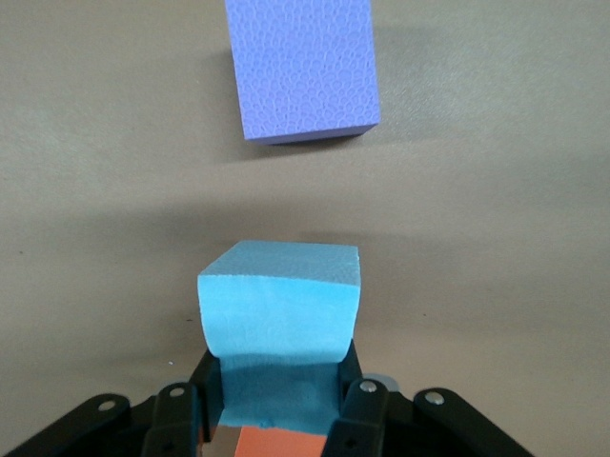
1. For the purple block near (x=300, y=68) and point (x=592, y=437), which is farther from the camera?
point (x=592, y=437)
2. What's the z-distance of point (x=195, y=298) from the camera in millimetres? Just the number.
230
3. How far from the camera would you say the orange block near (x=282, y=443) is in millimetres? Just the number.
231
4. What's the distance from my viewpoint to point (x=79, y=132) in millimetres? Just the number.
213
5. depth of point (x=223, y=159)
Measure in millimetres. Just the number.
213
